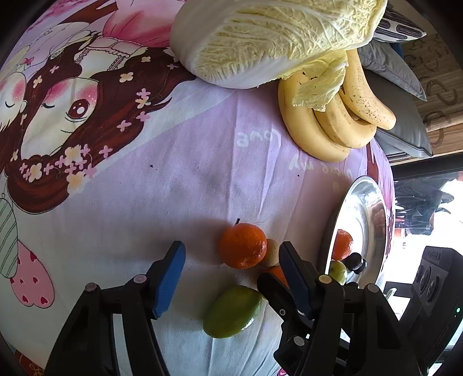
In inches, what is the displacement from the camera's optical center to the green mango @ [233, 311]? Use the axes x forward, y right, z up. (4.6, 0.1, -3.4)
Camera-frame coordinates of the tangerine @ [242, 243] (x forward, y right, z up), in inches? (4.8, 0.3, -1.2)
